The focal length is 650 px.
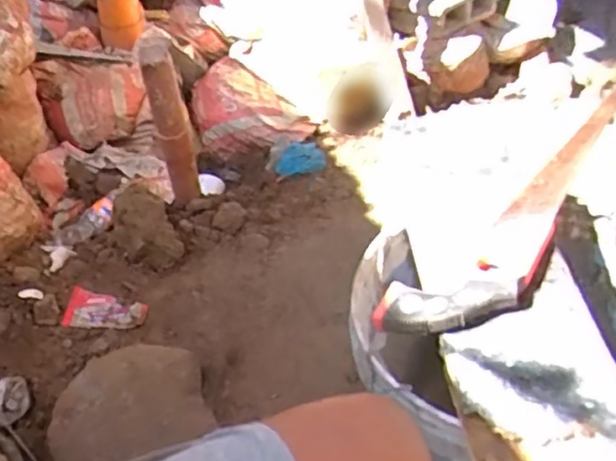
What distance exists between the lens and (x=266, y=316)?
1087 millimetres

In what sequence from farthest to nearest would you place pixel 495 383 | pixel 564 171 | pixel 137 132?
pixel 137 132, pixel 564 171, pixel 495 383

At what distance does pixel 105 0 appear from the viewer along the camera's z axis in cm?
188.3

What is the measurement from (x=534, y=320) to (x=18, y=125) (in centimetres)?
119.0

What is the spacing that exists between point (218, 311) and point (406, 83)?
3.126ft

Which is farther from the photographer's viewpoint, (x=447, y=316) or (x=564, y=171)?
(x=564, y=171)

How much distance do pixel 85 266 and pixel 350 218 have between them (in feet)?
1.624

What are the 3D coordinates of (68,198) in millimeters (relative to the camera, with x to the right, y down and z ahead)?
(-520, -69, 1391)

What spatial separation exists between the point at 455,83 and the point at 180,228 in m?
0.887

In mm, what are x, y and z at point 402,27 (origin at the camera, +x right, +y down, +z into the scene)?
(256, -554, 1766)

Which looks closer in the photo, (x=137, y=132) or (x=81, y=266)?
(x=81, y=266)

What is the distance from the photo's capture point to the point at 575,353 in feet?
1.739

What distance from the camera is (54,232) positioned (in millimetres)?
1315

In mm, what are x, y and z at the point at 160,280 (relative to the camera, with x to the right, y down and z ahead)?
(-264, 89, 1157)

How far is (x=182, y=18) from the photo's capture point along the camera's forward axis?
82.17 inches

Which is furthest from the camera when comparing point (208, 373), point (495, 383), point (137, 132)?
point (137, 132)

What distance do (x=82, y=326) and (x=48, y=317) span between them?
5.8 centimetres

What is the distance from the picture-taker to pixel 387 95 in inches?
71.16

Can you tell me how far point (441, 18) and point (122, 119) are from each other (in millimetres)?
912

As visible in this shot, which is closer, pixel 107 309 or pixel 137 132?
pixel 107 309

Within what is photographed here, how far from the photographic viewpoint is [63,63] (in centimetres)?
171.0

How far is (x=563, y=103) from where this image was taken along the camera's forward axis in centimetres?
173.4

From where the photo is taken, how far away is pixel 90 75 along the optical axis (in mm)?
1609
